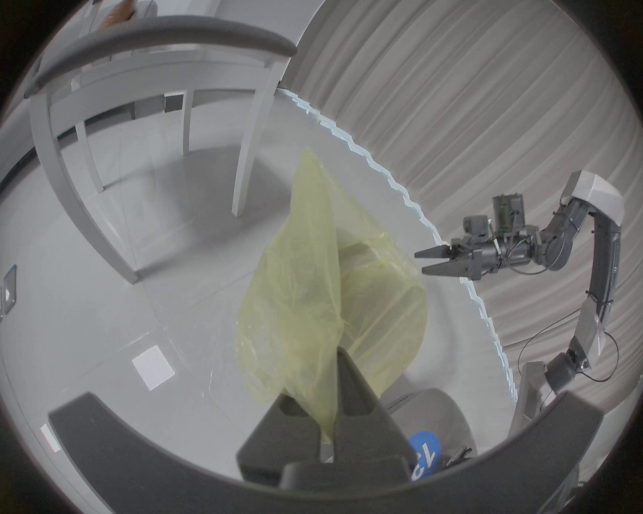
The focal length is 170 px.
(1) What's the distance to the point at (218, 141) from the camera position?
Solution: 0.599 m
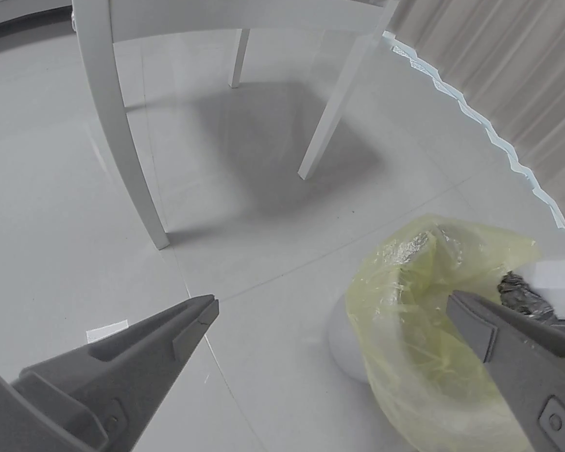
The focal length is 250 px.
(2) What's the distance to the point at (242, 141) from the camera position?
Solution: 0.584 m
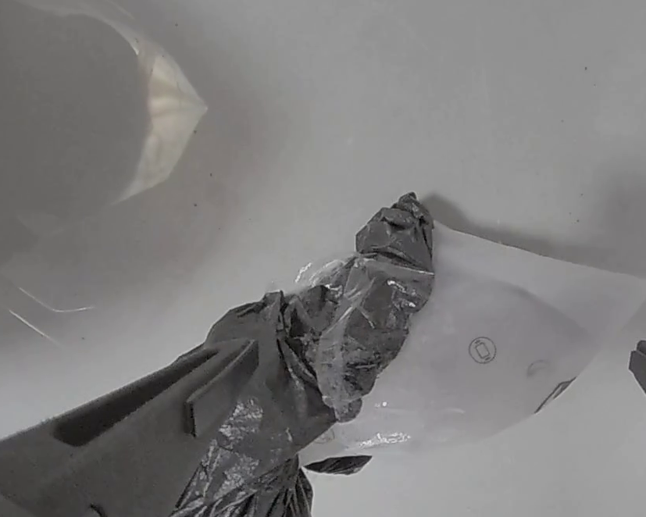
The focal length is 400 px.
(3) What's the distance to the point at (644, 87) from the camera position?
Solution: 0.148 m
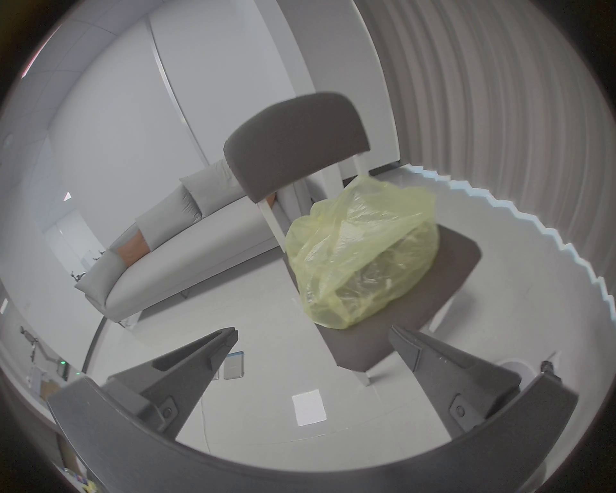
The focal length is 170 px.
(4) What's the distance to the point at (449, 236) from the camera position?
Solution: 0.310 m
